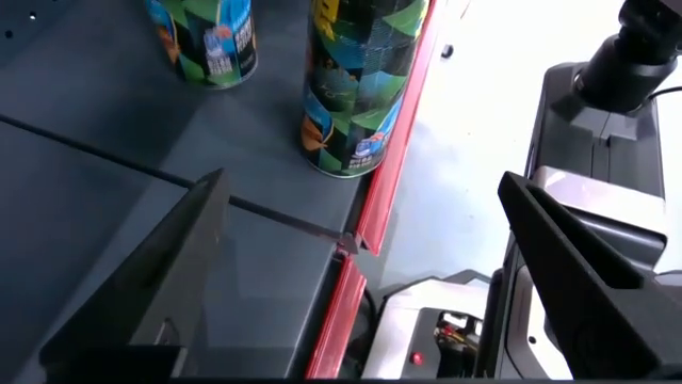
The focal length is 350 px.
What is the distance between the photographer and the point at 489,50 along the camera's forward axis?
5.739 feet

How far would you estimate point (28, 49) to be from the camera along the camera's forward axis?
0.275m

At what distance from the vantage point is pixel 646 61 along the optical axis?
0.402 meters

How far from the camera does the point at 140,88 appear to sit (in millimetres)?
271

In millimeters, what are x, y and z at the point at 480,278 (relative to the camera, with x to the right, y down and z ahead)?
(393, 218, 996)

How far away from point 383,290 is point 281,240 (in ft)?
3.166

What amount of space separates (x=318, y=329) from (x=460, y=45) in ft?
6.156

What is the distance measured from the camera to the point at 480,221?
130.0 centimetres

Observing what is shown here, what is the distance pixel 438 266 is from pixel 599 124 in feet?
2.675

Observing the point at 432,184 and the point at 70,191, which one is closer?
the point at 70,191

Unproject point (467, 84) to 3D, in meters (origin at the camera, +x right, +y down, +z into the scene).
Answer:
(0.588, -0.543, 1.630)

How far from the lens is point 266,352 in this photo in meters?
0.197

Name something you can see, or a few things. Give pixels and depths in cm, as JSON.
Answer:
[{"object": "back can", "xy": [208, 43], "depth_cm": 23.9}]

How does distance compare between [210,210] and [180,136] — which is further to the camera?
[180,136]

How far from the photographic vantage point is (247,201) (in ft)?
0.783

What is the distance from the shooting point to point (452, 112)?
60.68 inches

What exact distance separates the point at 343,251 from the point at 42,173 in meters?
0.205
